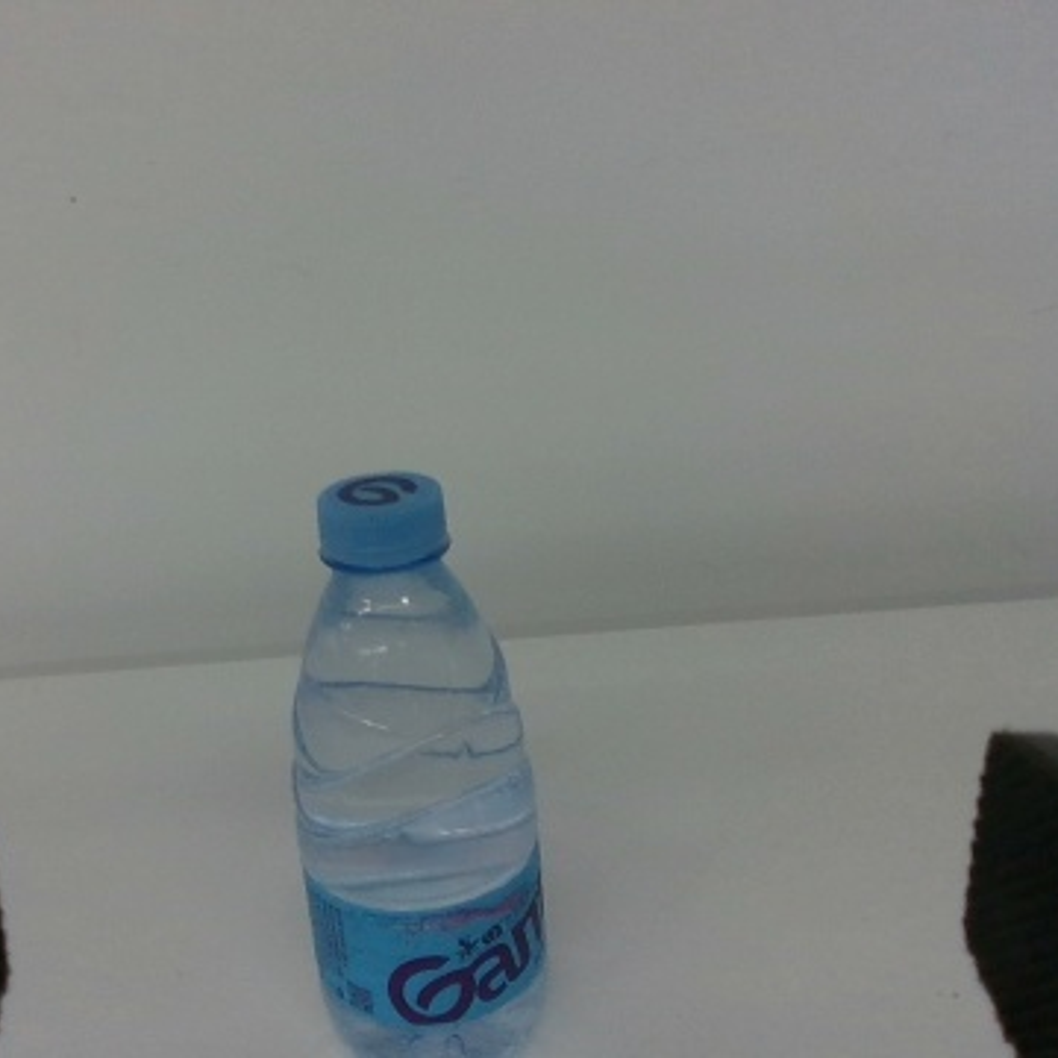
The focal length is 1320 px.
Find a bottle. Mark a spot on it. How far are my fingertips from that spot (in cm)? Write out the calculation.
Where the fingertips would meet: pixel (498, 894), depth: about 11.9 cm
Bottle: pixel (415, 777), depth: about 31.9 cm
Forward = object depth - fingertip depth = 31.9 - 11.9 = 20.0 cm
Right of the fingertips: about -0.7 cm
Down from the fingertips: about 2.6 cm
Total distance = sqrt(forward^2 + right^2 + down^2) = sqrt(20.0^2 + (-0.7)^2 + 2.6^2) = 20.2 cm
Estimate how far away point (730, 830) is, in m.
0.458
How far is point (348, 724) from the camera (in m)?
0.316
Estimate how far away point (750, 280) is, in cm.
59.1
